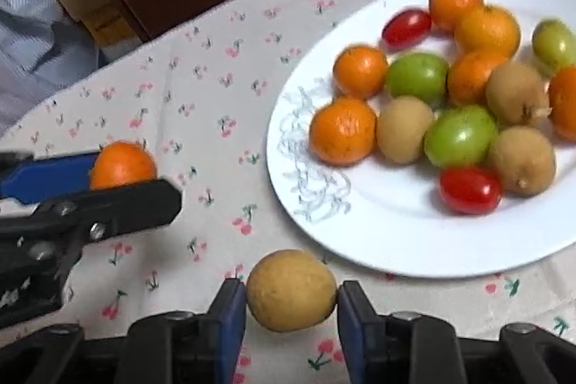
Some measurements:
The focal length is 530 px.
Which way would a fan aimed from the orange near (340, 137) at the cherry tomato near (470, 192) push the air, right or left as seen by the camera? right
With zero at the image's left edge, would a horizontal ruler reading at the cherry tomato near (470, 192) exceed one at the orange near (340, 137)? yes
